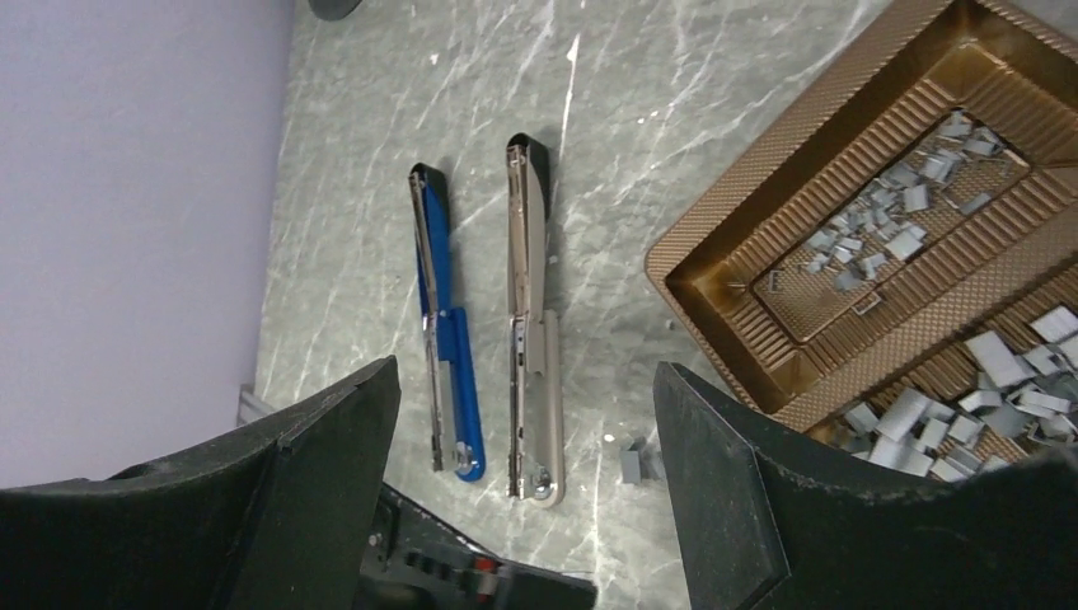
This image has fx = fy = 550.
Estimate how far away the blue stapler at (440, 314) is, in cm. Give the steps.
Real span ≈ 28.6 cm
Opposite edges: (422, 163), (461, 479)
Apparent span = √((461 - 422)² + (479 - 163)²) = 318 px
Distance from the camera = focal length · real span / apparent span = 550 · 28.6 / 318 = 49.5 cm
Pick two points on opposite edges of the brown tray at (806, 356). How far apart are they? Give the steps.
Real span ≈ 15.4 cm
Opposite edges: (790, 106), (1030, 342)
Apparent span = √((1030 - 790)² + (342 - 106)²) = 337 px
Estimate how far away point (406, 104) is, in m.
0.569
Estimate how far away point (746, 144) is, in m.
0.341
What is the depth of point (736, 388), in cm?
29.2
